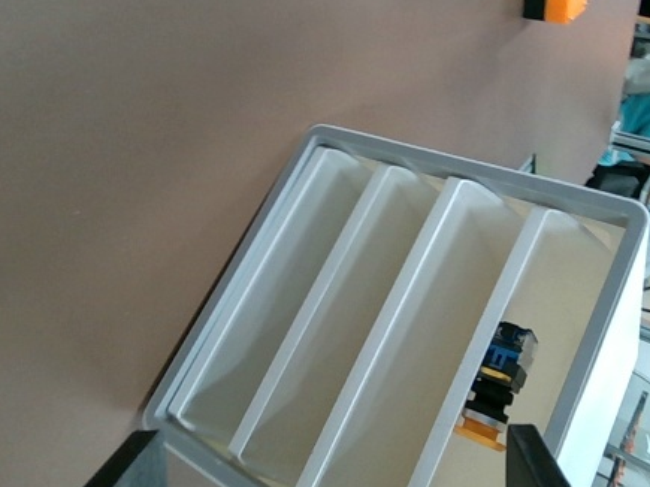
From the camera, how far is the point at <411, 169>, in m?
Around 0.46 m
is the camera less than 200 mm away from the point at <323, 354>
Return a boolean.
False
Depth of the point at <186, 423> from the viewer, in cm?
Around 46 cm
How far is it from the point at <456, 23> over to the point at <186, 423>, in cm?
Around 51 cm
